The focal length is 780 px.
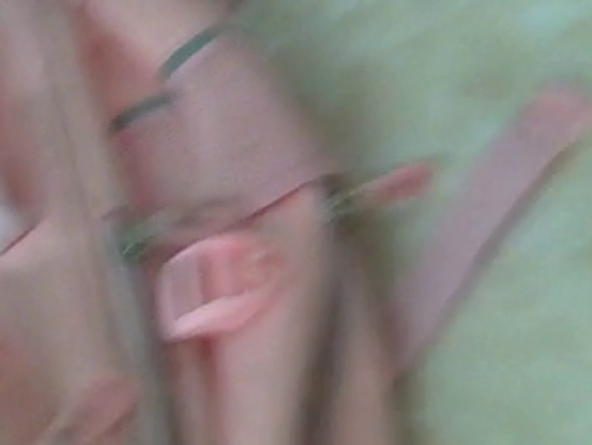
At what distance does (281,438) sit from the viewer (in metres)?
0.226

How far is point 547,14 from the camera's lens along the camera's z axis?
0.972ft

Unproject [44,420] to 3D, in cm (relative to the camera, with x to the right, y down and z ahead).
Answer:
(-6.6, 5.3, 22.2)

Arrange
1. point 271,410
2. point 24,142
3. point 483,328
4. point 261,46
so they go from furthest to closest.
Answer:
point 261,46 → point 24,142 → point 483,328 → point 271,410

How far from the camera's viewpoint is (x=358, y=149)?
1.064 feet

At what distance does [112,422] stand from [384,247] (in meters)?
0.121

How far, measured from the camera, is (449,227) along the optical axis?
0.930ft

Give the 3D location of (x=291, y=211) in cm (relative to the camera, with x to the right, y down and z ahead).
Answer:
(-0.1, -0.4, 27.1)

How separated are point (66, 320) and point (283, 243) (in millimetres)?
69

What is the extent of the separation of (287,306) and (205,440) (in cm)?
4.7

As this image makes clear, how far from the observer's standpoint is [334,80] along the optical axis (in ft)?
1.144

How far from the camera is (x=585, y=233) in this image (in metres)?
0.251

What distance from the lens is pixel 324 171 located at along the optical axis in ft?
0.928

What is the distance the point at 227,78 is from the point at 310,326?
0.114 metres

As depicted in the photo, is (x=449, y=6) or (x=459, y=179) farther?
(x=449, y=6)

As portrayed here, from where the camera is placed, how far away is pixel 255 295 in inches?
9.74

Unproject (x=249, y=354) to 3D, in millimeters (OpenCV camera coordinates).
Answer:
(-13, 40, 240)

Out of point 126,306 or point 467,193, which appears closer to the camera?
point 126,306

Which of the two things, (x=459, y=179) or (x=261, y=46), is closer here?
(x=459, y=179)

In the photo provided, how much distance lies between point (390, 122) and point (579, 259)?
0.344ft

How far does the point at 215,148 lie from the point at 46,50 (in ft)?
0.274

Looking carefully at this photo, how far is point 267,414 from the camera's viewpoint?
0.752ft

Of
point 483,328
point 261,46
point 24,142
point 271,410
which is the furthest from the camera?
point 261,46
